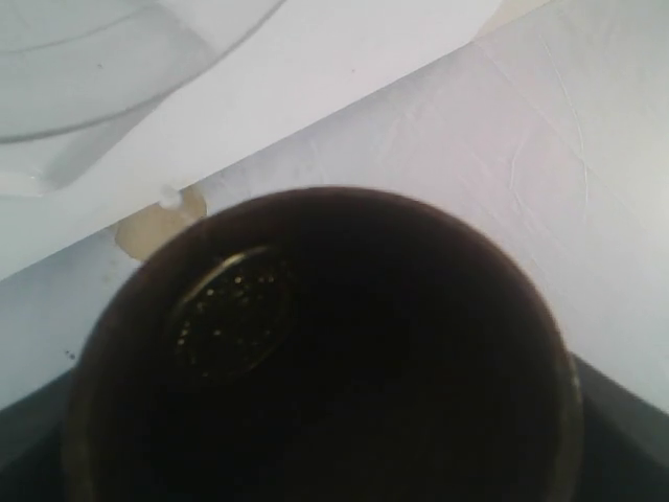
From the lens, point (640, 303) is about 32.8in away.
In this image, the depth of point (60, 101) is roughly 12.3in.
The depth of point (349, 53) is 20.7in.
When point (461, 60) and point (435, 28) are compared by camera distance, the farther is point (461, 60).
